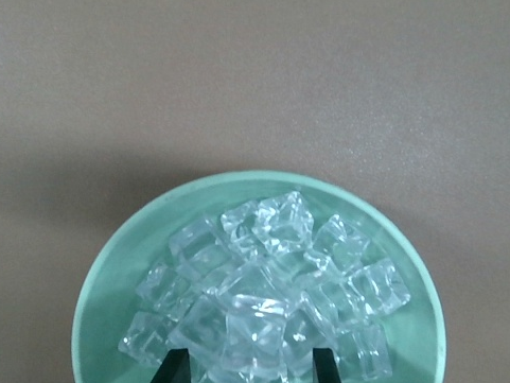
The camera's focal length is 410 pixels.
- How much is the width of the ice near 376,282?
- ~0.018 m
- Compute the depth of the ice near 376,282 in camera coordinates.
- ~0.161 m
